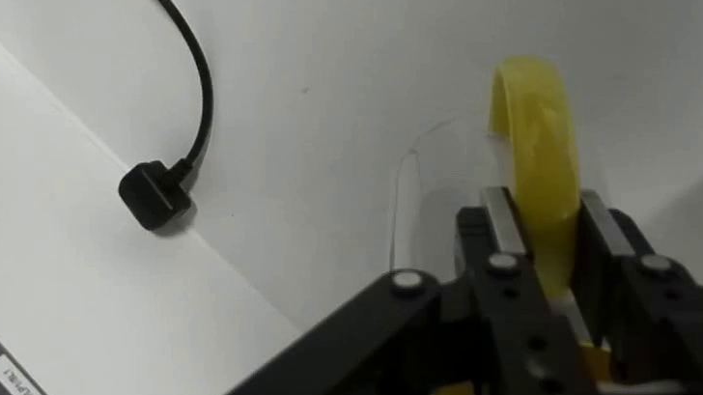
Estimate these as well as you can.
### If the goal is to get the black plug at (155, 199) farther from the photo's vertical midline, should I tap its left or right side?
Right

### For a grab at the centre of this view, which way should the robot correct to get the black plug, right or left?
Left

